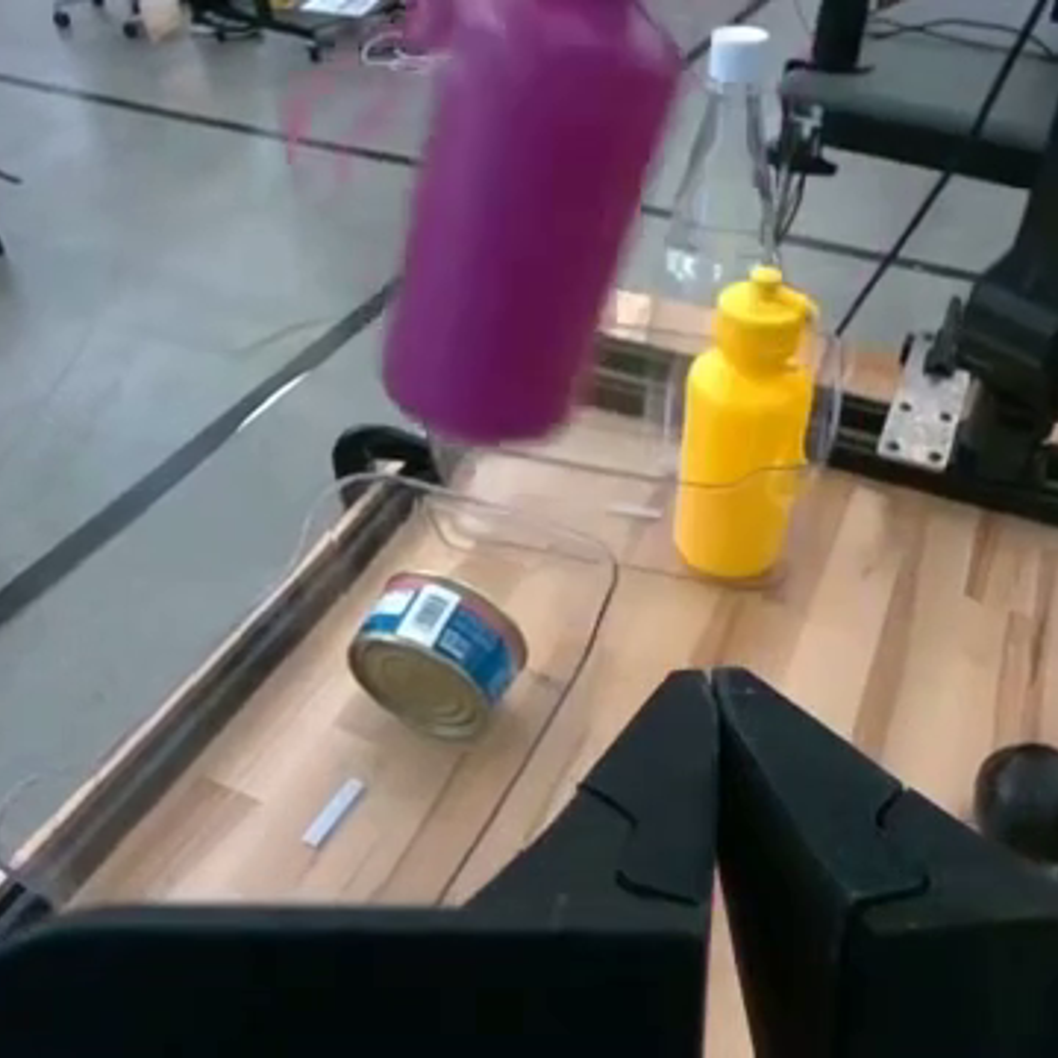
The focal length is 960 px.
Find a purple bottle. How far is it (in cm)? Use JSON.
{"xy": [553, 83], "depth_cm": 25.5}
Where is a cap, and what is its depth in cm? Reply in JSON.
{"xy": [745, 48], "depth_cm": 49.4}
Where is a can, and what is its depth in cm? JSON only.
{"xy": [436, 648], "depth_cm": 45.5}
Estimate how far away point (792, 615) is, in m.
0.59
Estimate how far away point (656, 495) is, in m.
0.67
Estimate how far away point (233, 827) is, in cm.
46.9
